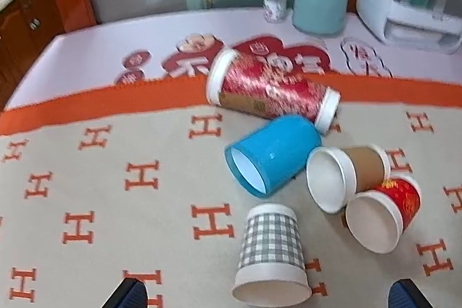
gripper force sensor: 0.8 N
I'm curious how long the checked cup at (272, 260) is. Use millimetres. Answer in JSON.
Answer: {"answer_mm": 106}
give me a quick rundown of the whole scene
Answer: Several paper cups are lying or standing on a beige tablecloth with an orange H pattern and an orange border. Behind them is a pale area with red and pink printed designs, and a few items sit along the top edge. Two dark gripper tips poke in at the bottom.
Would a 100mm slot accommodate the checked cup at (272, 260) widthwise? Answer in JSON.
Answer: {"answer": true}
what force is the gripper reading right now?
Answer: 0.8 N
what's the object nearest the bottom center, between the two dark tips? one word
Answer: cup
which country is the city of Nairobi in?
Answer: Nairobi is in Kenya.
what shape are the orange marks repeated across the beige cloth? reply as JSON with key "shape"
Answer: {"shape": "letter H"}
